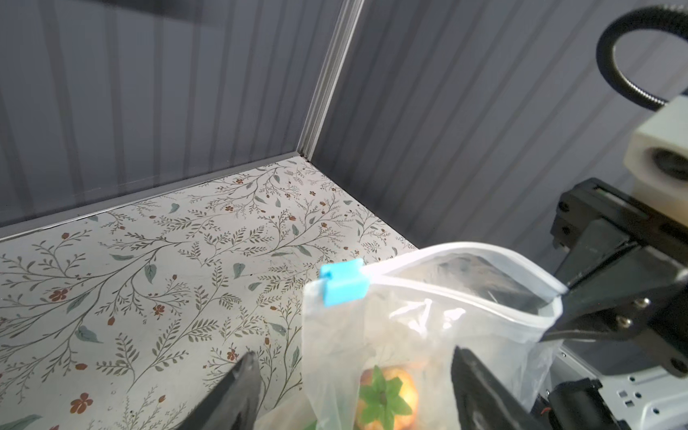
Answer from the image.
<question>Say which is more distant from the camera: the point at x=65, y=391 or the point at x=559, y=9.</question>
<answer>point at x=559, y=9</answer>
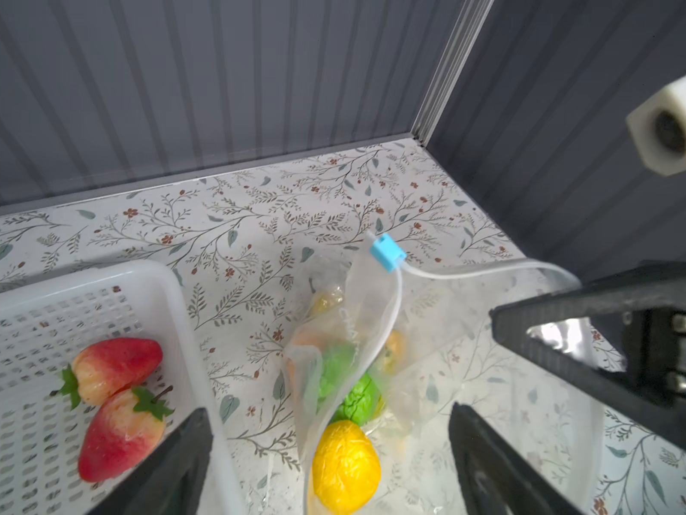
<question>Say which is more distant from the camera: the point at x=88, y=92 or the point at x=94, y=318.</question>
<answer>point at x=88, y=92</answer>
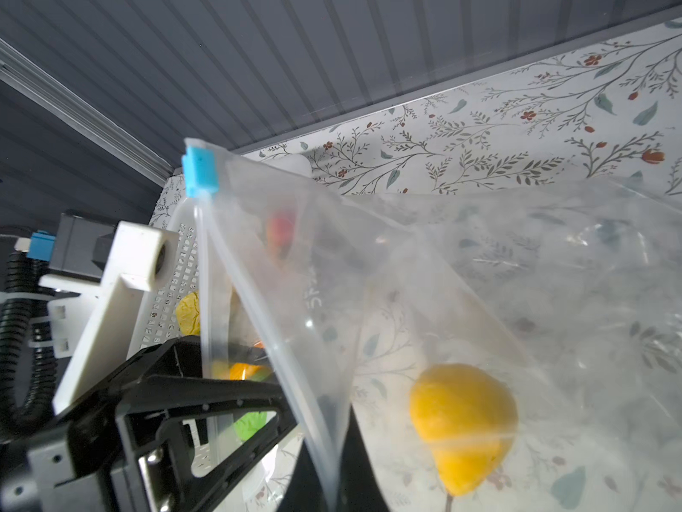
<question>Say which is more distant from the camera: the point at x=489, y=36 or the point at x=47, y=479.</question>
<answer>point at x=489, y=36</answer>
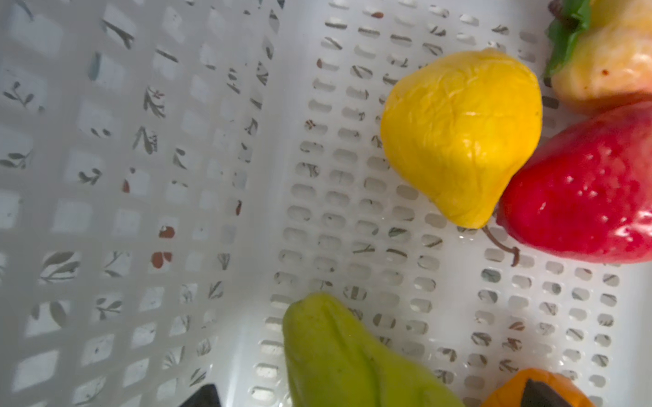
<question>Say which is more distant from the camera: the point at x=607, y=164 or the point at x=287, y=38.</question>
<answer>point at x=287, y=38</answer>
